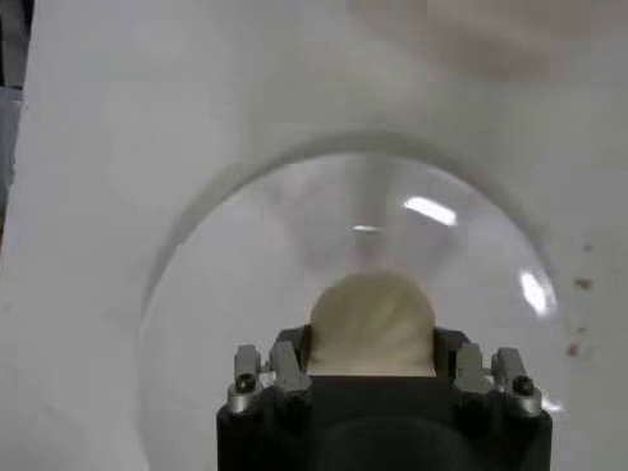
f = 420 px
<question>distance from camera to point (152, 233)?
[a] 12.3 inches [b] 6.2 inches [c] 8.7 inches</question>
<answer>a</answer>
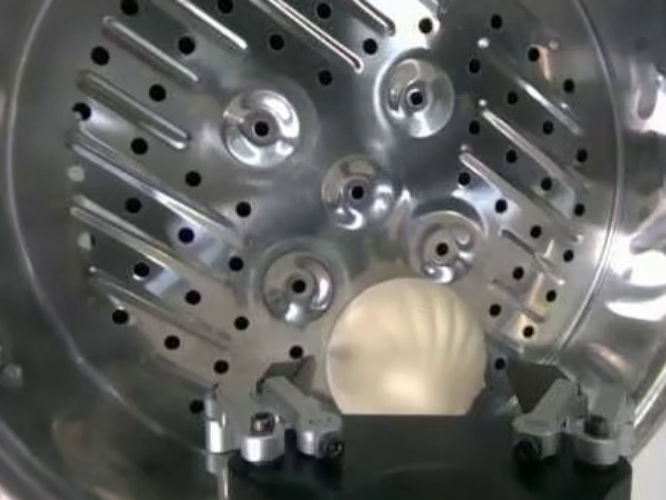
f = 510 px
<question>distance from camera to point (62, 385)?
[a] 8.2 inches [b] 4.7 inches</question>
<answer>a</answer>
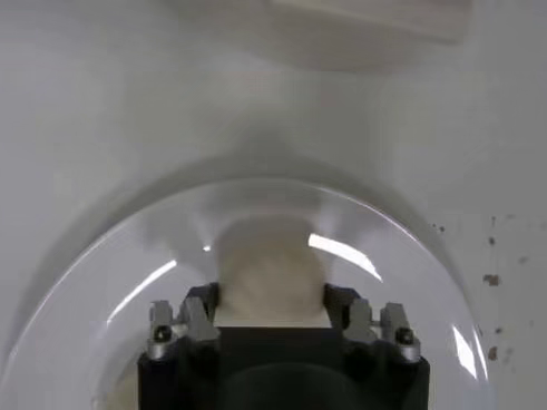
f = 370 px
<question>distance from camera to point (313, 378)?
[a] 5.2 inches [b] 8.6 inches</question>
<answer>a</answer>
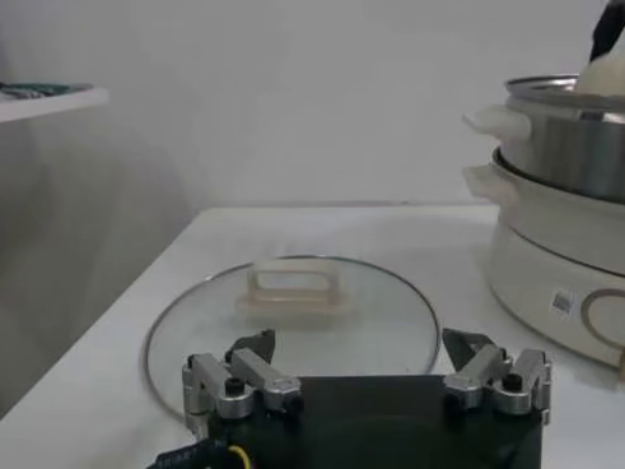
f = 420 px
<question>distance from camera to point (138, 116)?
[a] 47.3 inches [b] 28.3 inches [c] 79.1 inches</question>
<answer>b</answer>
